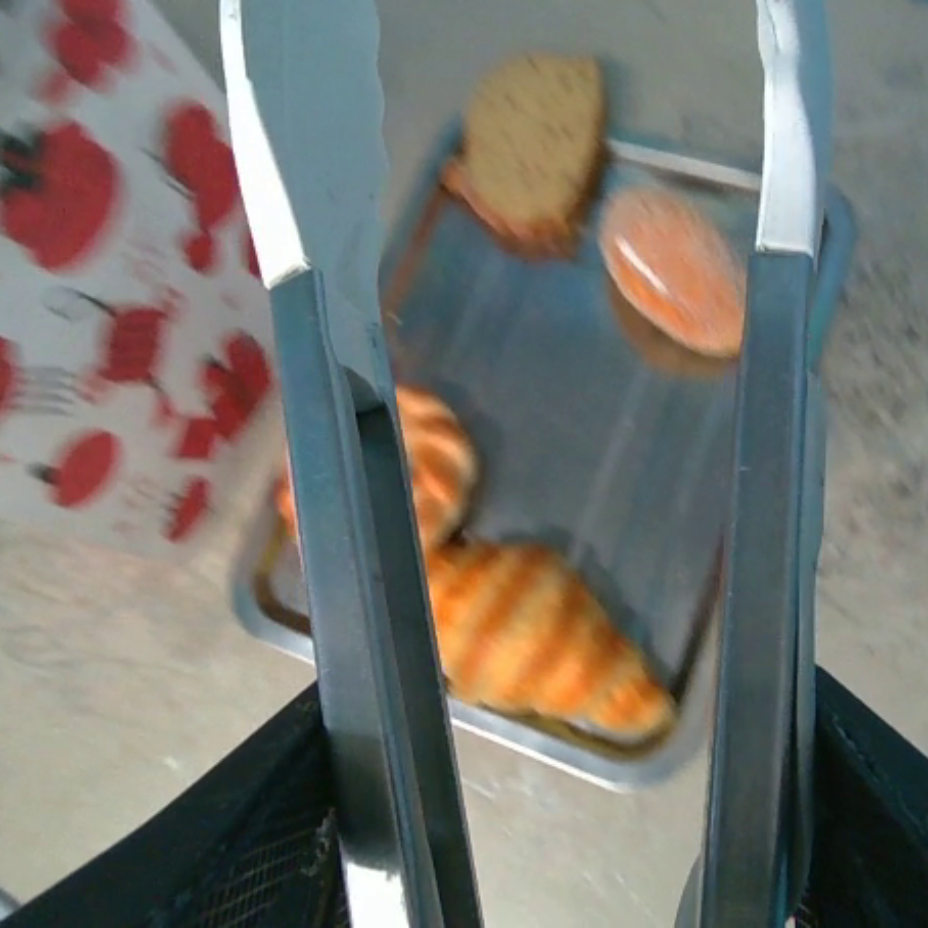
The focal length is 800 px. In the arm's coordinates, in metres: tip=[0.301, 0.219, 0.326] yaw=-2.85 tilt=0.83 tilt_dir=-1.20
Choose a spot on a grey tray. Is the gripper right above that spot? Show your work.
Grey tray: pixel (597, 426)
Going straight down, the gripper lands at: (634, 718)
Gap right in the picture ≈ -0.015 m
Gap up in the picture ≈ 0.153 m
Picture right, in the arm's axes = (cos(yaw), sin(yaw)) = (cos(-2.85), sin(-2.85)) = (-0.958, -0.287)
Picture up, in the arm's axes = (-sin(yaw), cos(yaw)) = (0.287, -0.958)
Move = gap right × picture right + gap up × picture up = -0.015 × (-0.958, -0.287) + 0.153 × (0.287, -0.958) = (0.058, -0.142) m
Goal = tip + move = (0.301, 0.219) + (0.058, -0.142) = (0.359, 0.077) m
Length of the move = √(0.058² + (-0.142)²) = 0.153 m
Lined up (within 0.02 m)? 0.153 ≥ 0.02, so no
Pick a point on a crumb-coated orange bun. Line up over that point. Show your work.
Crumb-coated orange bun: pixel (671, 262)
Going straight down, the gripper lands at: (634, 718)
Gap right in the picture ≈ 0.029 m
Gap up in the picture ≈ 0.221 m
Picture right, in the arm's axes = (cos(yaw), sin(yaw)) = (cos(-2.85), sin(-2.85)) = (-0.958, -0.287)
Picture up, in the arm's axes = (-sin(yaw), cos(yaw)) = (0.287, -0.958)
Move = gap right × picture right + gap up × picture up = 0.029 × (-0.958, -0.287) + 0.221 × (0.287, -0.958) = (0.036, -0.220) m
Goal = tip + move = (0.301, 0.219) + (0.036, -0.220) = (0.337, -0.001) m
Length of the move = √(0.036² + (-0.220)²) = 0.223 m
Lined up to begin with (within 0.02 m)? 0.223 ≥ 0.02, so no
